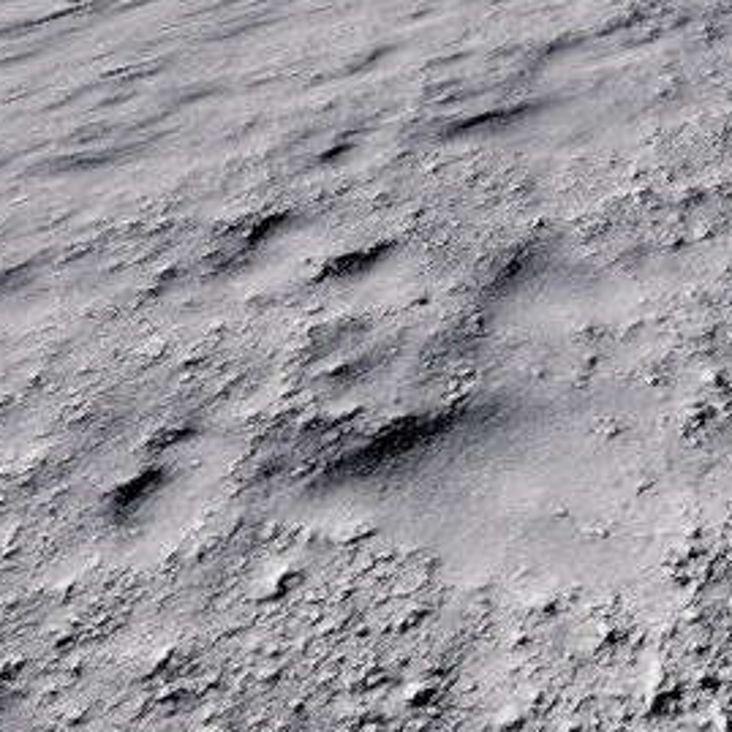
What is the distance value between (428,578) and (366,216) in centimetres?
347

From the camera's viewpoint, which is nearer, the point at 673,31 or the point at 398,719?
the point at 398,719

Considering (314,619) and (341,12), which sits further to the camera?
(341,12)

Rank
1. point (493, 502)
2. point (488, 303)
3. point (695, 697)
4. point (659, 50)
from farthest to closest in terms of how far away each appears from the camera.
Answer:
point (659, 50) → point (488, 303) → point (493, 502) → point (695, 697)

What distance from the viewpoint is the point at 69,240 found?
7315 mm

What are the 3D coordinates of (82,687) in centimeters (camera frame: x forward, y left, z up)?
(375, 119, -132)

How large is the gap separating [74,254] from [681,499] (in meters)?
5.13

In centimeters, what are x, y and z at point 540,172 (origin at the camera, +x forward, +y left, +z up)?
(670, -135, 152)

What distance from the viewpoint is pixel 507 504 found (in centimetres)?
414

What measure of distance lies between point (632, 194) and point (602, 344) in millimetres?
1755

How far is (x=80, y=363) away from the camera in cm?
575

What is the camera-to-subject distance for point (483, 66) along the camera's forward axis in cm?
882

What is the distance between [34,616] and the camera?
410cm

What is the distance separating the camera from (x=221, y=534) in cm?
430

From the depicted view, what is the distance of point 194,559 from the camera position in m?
4.21

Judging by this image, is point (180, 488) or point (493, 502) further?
point (180, 488)

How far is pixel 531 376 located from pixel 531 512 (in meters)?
0.98

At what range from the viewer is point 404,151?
24.6 feet

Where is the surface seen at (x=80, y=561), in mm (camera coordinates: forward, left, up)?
(4323, 1403, -939)

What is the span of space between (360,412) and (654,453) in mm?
1529

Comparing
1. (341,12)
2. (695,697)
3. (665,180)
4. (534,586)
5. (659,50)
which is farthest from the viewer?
(341,12)

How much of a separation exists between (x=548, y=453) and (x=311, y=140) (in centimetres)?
476

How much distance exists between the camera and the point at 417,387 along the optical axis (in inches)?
194
